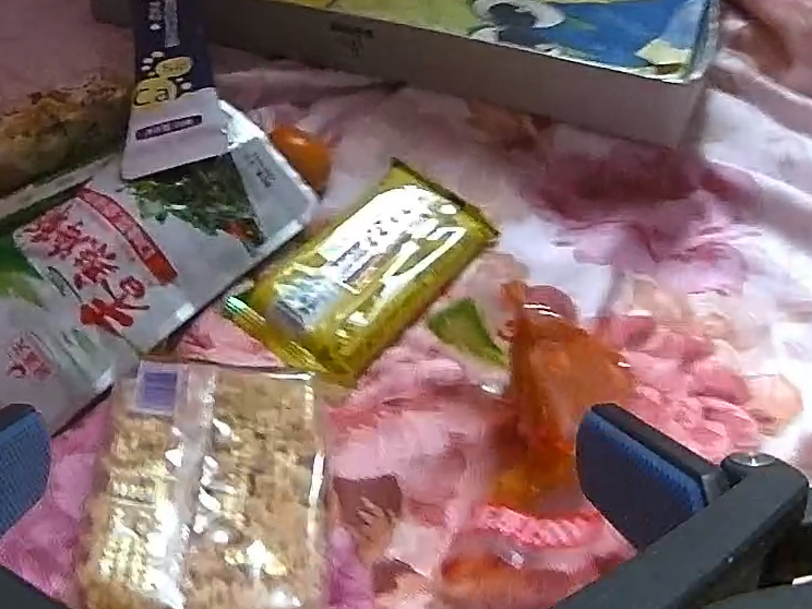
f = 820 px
Query: Starting at the orange wrapper in the picture, which direction, left or right, leads horizontally to the green-and-white pouch? Return JSON.
Result: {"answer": "left"}
Query: If the picture were reflected across its vertical centre line, is the orange wrapper then to the left or right of the yellow bar? Return JSON.
Result: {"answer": "left"}
Query: Were the green-and-white pouch exchanged with an item placed at the very middle of the picture, in which direction, right or left, would the item be carried? Return JSON.
Result: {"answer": "left"}
